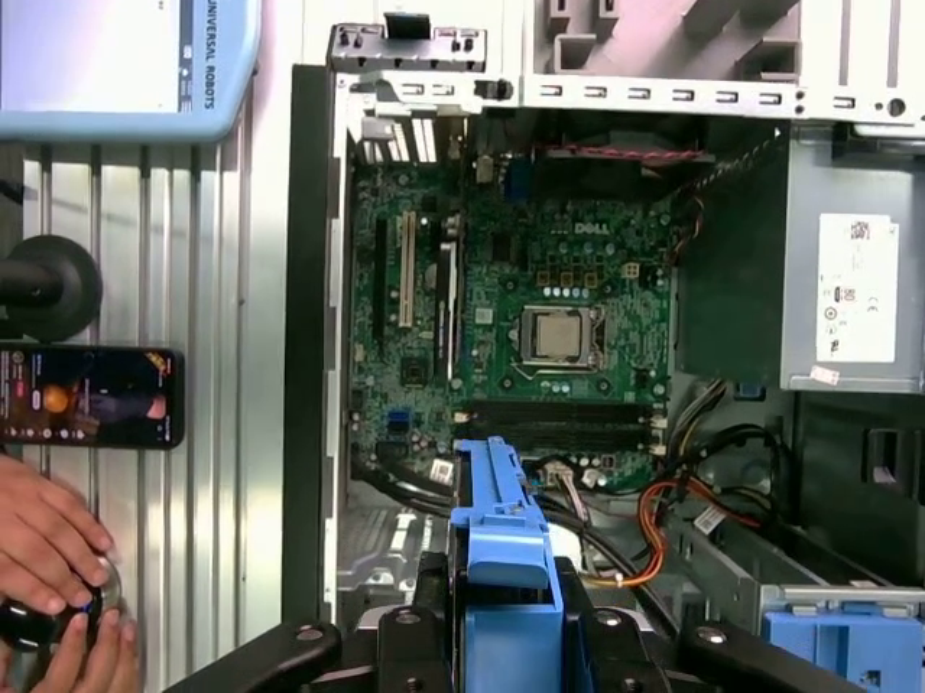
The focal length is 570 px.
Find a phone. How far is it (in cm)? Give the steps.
Pixel: (65, 396)
Opposite edges: (90, 445), (94, 347)
Apparent span = sqrt((94 - 90)^2 + (445 - 347)^2) = 98 px
Physical span: about 7.7 cm
Depth = focal length * physical span / apparent span = 570 * 7.7 / 98 = 44.8 cm
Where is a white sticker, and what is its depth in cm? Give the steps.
Pixel: (859, 244)
Opposite edges: (855, 361), (859, 215)
Apparent span = sqrt((859 - 855)^2 + (361 - 215)^2) = 146 px
Physical span: about 7.7 cm
Depth = focal length * physical span / apparent span = 570 * 7.7 / 146 = 30.1 cm
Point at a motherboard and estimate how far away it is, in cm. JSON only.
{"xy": [512, 314], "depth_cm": 43.8}
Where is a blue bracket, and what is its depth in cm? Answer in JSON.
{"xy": [512, 628], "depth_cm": 12.0}
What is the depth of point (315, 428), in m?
0.283
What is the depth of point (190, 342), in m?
0.454
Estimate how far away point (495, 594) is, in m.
0.125
